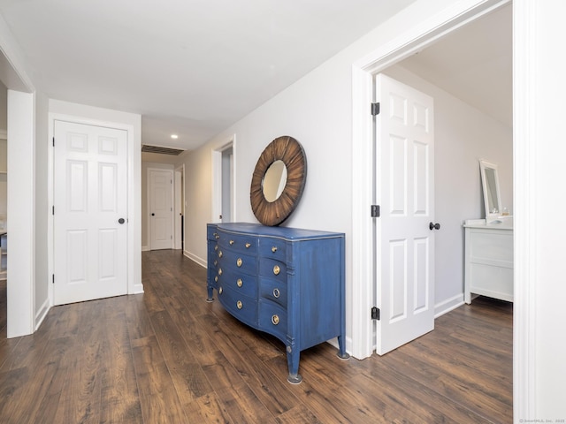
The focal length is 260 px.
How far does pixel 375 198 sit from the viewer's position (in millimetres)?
1908

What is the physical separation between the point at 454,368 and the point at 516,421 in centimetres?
66

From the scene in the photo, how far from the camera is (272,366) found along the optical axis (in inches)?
69.2

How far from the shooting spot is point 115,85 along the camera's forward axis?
2508 mm

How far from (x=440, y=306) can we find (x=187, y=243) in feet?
15.9

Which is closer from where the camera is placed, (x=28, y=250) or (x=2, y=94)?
(x=28, y=250)

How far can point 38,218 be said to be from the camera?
2.44m

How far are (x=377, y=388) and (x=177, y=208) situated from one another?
6505 mm

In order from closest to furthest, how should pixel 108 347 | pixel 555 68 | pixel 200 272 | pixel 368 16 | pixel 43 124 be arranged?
pixel 555 68, pixel 368 16, pixel 108 347, pixel 43 124, pixel 200 272

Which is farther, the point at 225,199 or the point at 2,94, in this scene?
the point at 225,199

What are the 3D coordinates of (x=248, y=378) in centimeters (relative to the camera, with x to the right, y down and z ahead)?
(-22, 104, 162)

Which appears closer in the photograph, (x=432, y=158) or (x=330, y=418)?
(x=330, y=418)

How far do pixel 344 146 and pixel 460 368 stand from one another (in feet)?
5.59

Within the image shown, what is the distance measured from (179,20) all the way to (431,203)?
2316 mm

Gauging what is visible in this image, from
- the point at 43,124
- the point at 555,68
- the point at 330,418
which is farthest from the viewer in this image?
the point at 43,124

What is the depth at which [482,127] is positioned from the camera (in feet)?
10.4

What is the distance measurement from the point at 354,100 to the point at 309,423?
1964 millimetres

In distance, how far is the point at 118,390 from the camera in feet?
4.95

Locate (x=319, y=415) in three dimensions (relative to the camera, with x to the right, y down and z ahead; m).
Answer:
(0.19, 1.04, 1.32)

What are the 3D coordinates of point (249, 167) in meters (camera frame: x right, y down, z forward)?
(-0.41, -0.55, 3.23)

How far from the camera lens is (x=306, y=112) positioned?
234cm

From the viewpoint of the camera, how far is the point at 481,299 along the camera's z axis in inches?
120

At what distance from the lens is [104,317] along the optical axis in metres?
2.57
